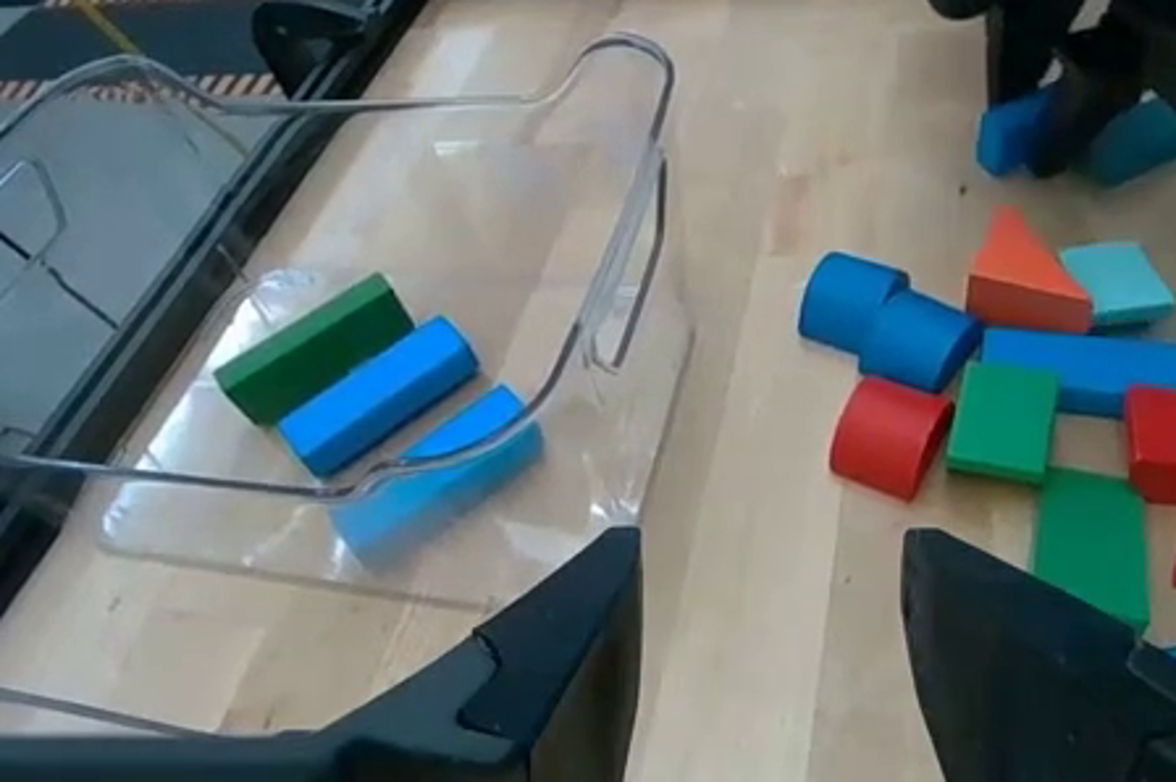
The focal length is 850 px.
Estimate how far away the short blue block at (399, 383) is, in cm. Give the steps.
Actual span ≈ 7.3 cm
Edges: (298, 454), (464, 338)
Span in the image = √((464 − 298)² + (454 − 338)²) = 203 px
Distance = focal length × actual span ÷ span in the image = 850 × 7.3 ÷ 203 = 30.6 cm
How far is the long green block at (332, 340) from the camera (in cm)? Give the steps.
Actual span ≈ 7.3 cm
Edges: (234, 404), (396, 300)
Span in the image = √((396 − 234)² + (404 − 300)²) = 193 px
Distance = focal length × actual span ÷ span in the image = 850 × 7.3 ÷ 193 = 32.2 cm
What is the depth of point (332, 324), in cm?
33.0
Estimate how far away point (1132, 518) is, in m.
0.245
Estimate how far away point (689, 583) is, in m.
0.270
